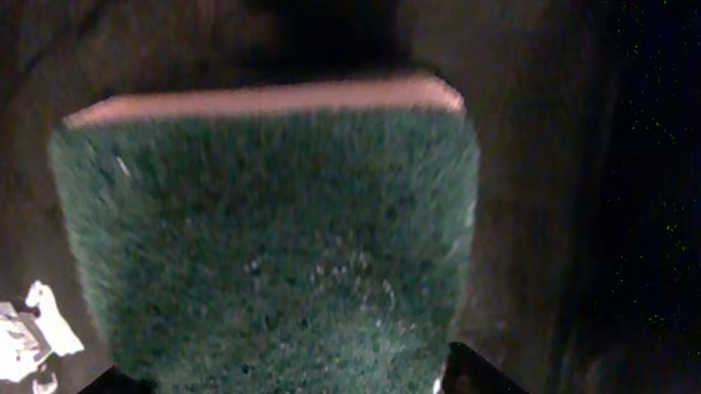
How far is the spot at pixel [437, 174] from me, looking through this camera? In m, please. The spot at pixel [437, 174] is at a depth of 0.07 meters.
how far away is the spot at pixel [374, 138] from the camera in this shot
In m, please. Measured from the camera, the spot at pixel [374, 138] is 0.07 meters away.
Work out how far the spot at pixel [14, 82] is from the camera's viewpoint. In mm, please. The spot at pixel [14, 82] appears at a camera distance of 83 millimeters.
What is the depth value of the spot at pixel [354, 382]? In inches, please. The spot at pixel [354, 382] sits 3 inches from the camera.
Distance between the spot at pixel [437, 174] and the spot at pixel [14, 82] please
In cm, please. A string stretched from the spot at pixel [437, 174] to the spot at pixel [14, 82] would measure 8 centimeters.
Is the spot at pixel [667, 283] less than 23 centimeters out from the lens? yes
